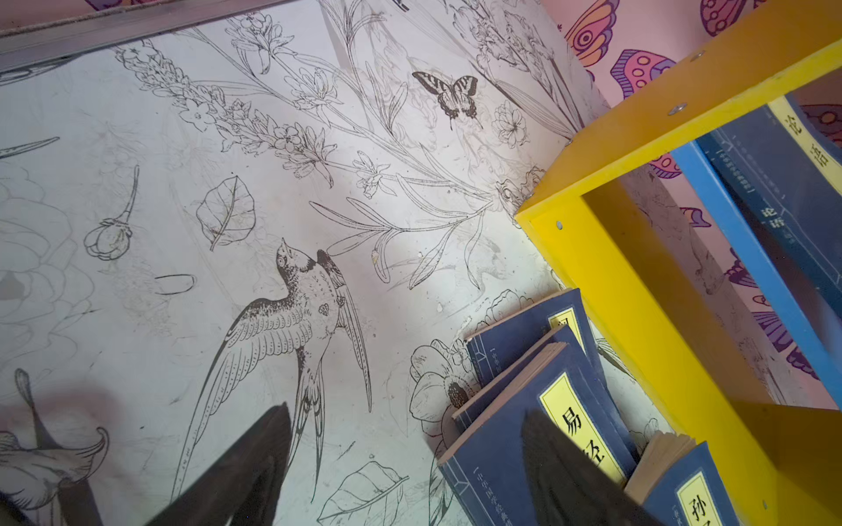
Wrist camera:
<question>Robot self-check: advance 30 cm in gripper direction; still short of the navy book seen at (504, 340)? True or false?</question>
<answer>false</answer>
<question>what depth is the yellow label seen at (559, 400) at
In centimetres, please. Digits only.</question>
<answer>22.7</answer>
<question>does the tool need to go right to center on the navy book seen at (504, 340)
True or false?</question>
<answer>true</answer>
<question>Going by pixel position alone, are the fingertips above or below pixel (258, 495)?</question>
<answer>above</answer>
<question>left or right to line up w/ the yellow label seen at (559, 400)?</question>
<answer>right</answer>
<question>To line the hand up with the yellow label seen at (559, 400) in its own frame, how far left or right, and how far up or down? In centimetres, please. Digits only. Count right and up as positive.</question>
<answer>12.2, -10.6</answer>
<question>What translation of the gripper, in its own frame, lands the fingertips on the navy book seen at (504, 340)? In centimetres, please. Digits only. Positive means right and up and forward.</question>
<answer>8.9, -8.7, 13.5</answer>
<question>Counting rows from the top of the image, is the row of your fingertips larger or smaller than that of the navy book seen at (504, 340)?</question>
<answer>larger</answer>
